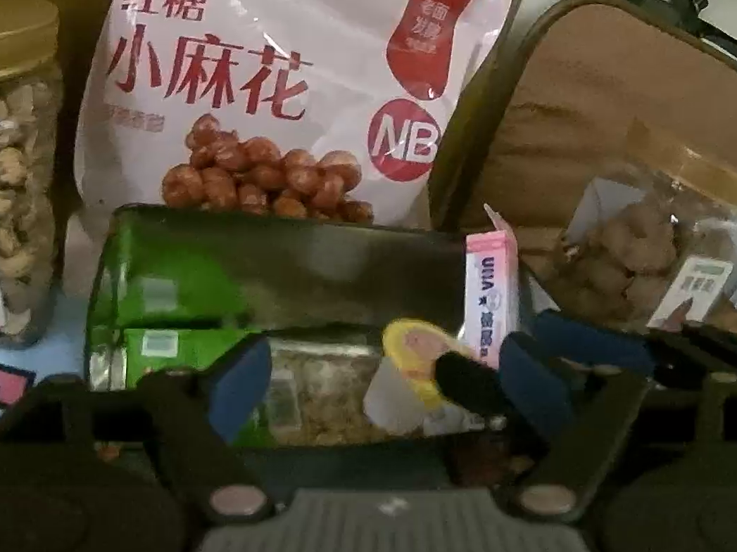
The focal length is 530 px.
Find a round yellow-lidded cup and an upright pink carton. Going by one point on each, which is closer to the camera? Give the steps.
Round yellow-lidded cup: at (415, 347), depth ≈ 22.3 cm
Upright pink carton: at (494, 294), depth ≈ 26.1 cm
Comparison: 22.3 < 26.1
Closer: round yellow-lidded cup
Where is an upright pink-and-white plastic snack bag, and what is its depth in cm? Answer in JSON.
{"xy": [295, 55], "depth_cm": 22.9}
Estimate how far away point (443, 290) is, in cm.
26.8
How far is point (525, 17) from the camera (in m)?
0.33
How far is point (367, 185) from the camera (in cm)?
25.8
